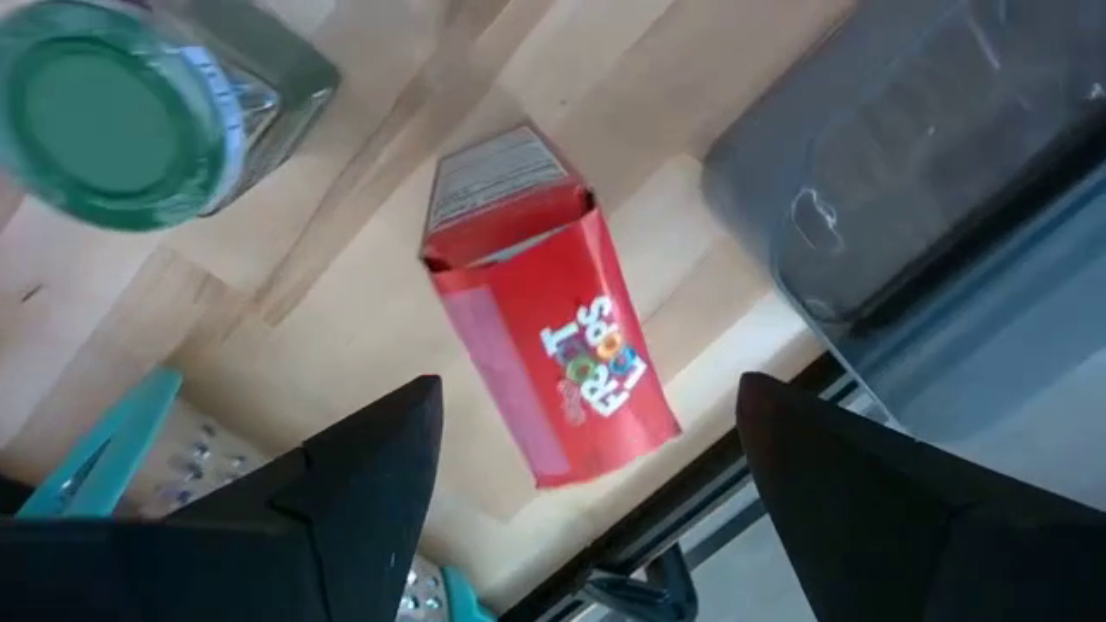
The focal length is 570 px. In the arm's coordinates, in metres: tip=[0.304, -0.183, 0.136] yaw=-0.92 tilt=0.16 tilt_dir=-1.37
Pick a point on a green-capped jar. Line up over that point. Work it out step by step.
Green-capped jar: pixel (121, 113)
Going straight down, the gripper lands at: (584, 355)
Error right in the image ≈ -0.090 m
Error up in the image ≈ 0.051 m
Image right, in the arm's axes = (cos(yaw), sin(yaw)) = (cos(-0.92), sin(-0.92)) = (0.606, -0.796)
Image up, in the arm's axes = (-sin(yaw), cos(yaw)) = (0.796, 0.606)
Move = error right · image right + error up · image up = -0.090 · (0.606, -0.796) + 0.051 · (0.796, 0.606) = (-0.014, 0.103) m
Target = tip + move = (0.304, -0.183) + (-0.014, 0.103) = (0.290, -0.080) m
Distance to move = √((-0.014)² + 0.103²) = 0.104 m
Lined up before moving (within 0.02 m)? 0.104 ≥ 0.02, so no
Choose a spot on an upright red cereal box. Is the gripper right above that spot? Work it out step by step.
Upright red cereal box: pixel (557, 374)
Going straight down, the gripper lands at: (584, 355)
Error right in the image ≈ -0.006 m
Error up in the image ≈ -0.004 m
Image right, in the arm's axes = (cos(yaw), sin(yaw)) = (cos(-0.92), sin(-0.92)) = (0.606, -0.796)
Image up, in the arm's axes = (-sin(yaw), cos(yaw)) = (0.796, 0.606)
Move = error right · image right + error up · image up = -0.006 · (0.606, -0.796) + (-0.004) · (0.796, 0.606) = (-0.007, 0.002) m
Target = tip + move = (0.304, -0.183) + (-0.007, 0.002) = (0.297, -0.181) m
Distance to move = √((-0.007)² + 0.002²) = 0.007 m
Lined up (within 0.02 m)? 0.007 < 0.02, so yes
